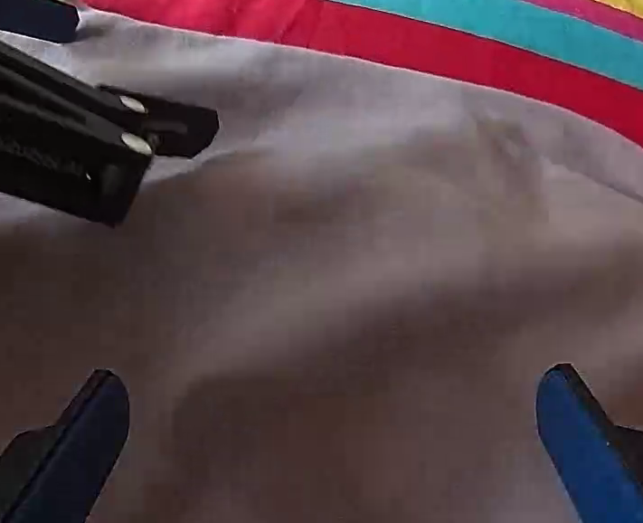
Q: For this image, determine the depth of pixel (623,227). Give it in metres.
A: 0.154
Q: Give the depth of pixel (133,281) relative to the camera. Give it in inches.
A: 5.6
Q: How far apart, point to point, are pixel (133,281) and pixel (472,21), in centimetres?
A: 23.4
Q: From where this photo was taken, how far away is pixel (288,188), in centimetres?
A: 15.8
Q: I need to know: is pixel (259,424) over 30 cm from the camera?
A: nope
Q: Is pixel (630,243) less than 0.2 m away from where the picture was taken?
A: yep
